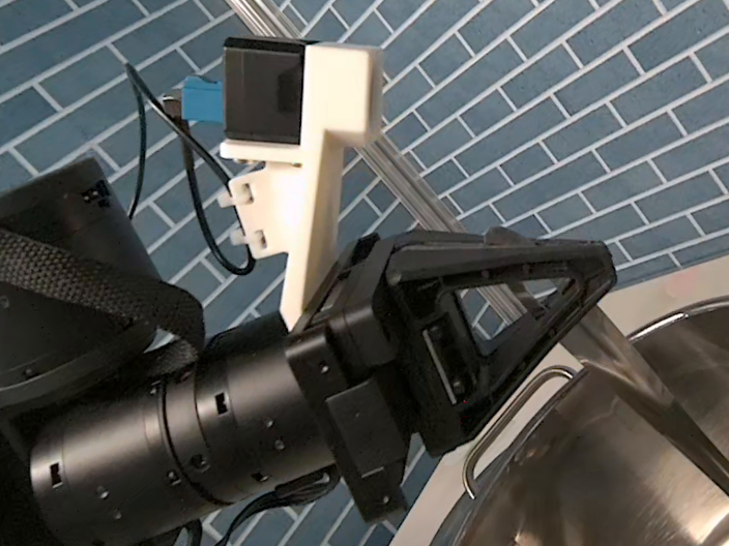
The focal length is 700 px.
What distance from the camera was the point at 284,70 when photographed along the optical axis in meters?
0.247

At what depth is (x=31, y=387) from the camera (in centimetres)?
28.0

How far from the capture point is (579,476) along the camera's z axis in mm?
457

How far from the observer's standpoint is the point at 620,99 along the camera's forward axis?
741mm

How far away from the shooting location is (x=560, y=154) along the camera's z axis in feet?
2.794

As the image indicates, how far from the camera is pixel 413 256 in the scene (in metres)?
0.246

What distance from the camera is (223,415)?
263 millimetres

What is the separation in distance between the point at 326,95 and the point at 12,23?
0.776 meters

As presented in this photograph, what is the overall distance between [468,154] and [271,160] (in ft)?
2.411

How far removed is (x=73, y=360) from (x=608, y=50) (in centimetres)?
61.0

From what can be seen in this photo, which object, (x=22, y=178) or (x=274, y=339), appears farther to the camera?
(x=22, y=178)

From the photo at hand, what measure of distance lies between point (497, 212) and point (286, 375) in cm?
78.1

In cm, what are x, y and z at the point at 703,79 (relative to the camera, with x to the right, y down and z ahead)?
(35.2, -18.7, 65.7)

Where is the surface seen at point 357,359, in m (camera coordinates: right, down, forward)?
(0.001, 0.025, 0.240)

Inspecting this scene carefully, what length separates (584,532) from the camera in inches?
17.90

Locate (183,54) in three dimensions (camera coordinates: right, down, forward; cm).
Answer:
(-21.6, -26.4, 96.8)

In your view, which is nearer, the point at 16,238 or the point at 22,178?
the point at 16,238

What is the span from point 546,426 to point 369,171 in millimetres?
652

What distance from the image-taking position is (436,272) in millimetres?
242

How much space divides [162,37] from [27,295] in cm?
75.2
